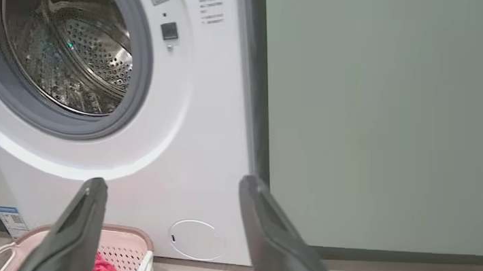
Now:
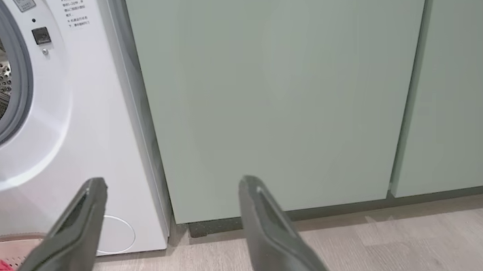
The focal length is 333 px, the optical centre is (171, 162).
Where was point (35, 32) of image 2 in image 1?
[164, 27]
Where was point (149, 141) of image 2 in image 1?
[259, 152]
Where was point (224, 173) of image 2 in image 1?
[340, 198]
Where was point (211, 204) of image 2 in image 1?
[316, 229]
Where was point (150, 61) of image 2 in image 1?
[280, 67]
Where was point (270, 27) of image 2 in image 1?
[436, 41]
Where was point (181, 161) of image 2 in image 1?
[292, 178]
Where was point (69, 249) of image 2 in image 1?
on the gripper
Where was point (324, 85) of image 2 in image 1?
out of view
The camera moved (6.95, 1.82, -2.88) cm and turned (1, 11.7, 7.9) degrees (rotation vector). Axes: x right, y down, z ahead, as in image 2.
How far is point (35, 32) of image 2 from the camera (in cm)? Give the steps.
Match in image 1: (164, 27)
Lens distortion: small
Without the rotation = (164, 27) rotated by (-1, -11.7, -7.9) degrees = (76, 37)
Disparity in x = 76 - 35 = 41 px
Pixels from centre = 76 - 171 = -95 px
Depth = (focal length * move right - pixels from centre * move ahead) / disparity = (333 * 6.95 - (-95) * (-2.88)) / 41 = (2314.35 - 273.6) / 41 = 2040.75 / 41 = 49.8 cm
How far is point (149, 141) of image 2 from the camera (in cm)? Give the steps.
Match in image 1: (259, 152)
Lens distortion: small
Without the rotation = (259, 152) rotated by (-1, -11.7, -7.9) degrees = (188, 151)
Disparity in x = 188 - 149 = 39 px
Pixels from centre = 188 - 171 = 17 px
Depth = (focal length * move right - pixels from centre * move ahead) / disparity = (333 * 6.95 - 17 * (-2.88)) / 39 = (2314.35 - (-48.96)) / 39 = 2363.31 / 39 = 60.6 cm
